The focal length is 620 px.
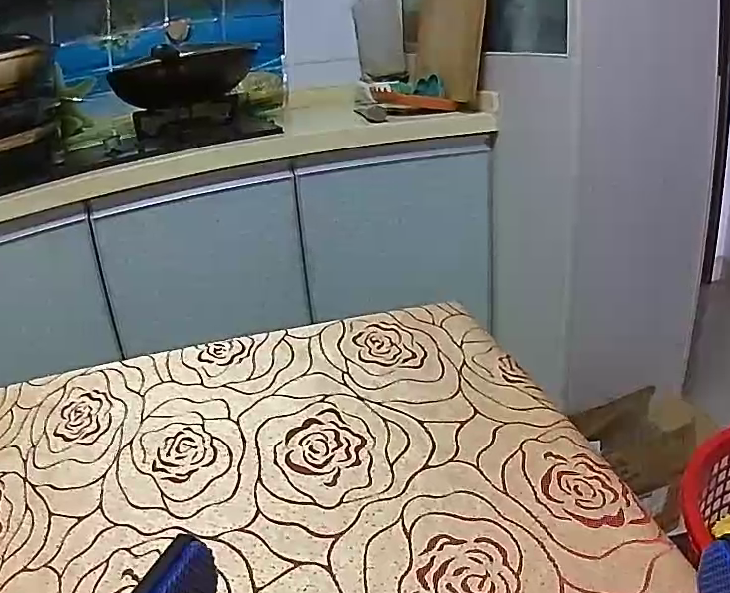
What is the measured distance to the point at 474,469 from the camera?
0.358 metres

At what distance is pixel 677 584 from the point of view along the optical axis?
253mm

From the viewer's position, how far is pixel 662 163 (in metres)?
0.953

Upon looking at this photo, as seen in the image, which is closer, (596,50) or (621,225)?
(596,50)

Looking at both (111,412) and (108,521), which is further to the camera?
(111,412)

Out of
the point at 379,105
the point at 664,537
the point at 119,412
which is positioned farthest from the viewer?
the point at 379,105

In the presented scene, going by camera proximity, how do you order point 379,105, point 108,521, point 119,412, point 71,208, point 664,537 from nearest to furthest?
point 664,537 → point 108,521 → point 119,412 → point 71,208 → point 379,105

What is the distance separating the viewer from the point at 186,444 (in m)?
0.411

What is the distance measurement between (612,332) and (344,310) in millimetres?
505

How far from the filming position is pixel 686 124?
940 mm

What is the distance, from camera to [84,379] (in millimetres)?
511

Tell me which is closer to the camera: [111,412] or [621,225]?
[111,412]

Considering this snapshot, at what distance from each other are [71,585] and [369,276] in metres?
0.912

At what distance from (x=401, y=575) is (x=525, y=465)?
11.3cm

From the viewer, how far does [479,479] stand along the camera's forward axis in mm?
349

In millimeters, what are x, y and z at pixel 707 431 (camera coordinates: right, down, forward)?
(656, 249, 1032)

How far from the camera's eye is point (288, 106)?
1.505 metres

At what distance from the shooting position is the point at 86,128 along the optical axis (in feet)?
4.597

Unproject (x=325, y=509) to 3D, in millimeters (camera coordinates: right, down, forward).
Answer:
(-25, 122, 341)

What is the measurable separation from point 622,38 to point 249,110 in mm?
896

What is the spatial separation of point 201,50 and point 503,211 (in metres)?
0.657

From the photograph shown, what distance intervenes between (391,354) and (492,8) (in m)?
0.847

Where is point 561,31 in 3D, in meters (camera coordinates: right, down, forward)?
(0.294, -0.429, 0.876)
